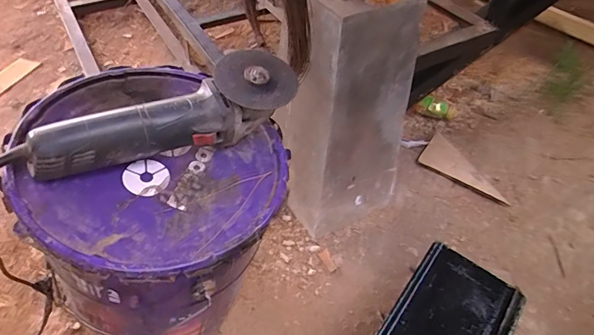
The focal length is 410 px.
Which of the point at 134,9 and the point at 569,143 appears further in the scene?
the point at 134,9

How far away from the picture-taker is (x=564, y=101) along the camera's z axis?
1.411 m

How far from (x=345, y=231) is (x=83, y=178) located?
57.9cm

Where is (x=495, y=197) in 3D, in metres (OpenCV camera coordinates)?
(0.488, 0.073, 1.012)

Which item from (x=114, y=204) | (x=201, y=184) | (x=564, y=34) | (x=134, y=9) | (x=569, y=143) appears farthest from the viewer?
(x=564, y=34)

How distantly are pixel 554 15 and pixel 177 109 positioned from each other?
2010mm

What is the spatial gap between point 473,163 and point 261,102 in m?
0.820

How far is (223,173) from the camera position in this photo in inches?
19.39

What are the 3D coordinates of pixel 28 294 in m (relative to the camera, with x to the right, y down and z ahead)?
(-0.485, 0.229, 0.744)

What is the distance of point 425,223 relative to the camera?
36.93 inches

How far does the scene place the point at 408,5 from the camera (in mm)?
621

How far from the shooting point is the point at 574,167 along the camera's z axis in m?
1.150

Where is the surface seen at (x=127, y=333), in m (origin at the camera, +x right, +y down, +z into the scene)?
(-0.231, 0.226, 0.562)

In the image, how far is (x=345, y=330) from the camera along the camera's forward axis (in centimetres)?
75.0

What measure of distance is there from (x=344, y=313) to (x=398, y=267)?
6.34 inches

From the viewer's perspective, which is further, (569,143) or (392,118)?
(569,143)

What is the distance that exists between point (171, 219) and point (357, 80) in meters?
0.364

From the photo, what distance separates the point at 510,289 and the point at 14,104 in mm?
1274

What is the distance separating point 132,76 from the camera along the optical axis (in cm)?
53.6

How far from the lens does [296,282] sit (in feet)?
2.617

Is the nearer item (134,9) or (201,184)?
(201,184)

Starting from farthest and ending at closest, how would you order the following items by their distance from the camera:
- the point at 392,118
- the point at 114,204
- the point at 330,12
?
the point at 392,118
the point at 330,12
the point at 114,204

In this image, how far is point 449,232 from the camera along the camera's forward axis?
930mm
